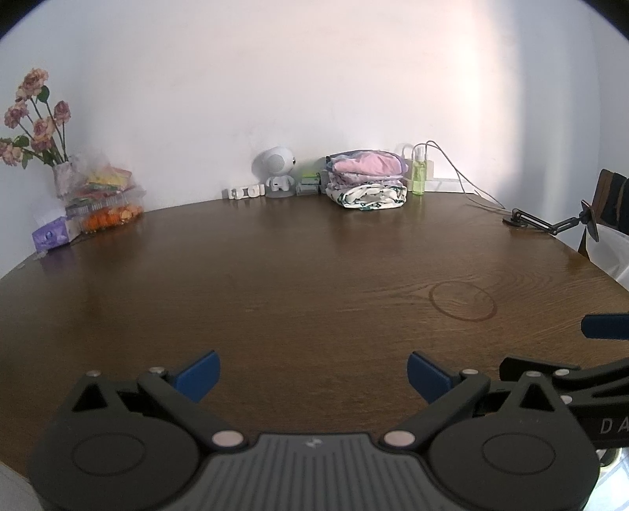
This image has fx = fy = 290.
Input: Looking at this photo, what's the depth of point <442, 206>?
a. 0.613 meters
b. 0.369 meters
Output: a
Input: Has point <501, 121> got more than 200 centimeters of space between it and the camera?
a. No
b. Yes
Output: a
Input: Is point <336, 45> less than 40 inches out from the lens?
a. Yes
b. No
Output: a
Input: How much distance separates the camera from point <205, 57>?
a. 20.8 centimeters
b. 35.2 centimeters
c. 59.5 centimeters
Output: c
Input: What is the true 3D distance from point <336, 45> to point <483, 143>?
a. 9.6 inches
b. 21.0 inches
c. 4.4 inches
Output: b
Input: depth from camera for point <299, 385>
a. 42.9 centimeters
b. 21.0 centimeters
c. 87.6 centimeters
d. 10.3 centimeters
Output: b
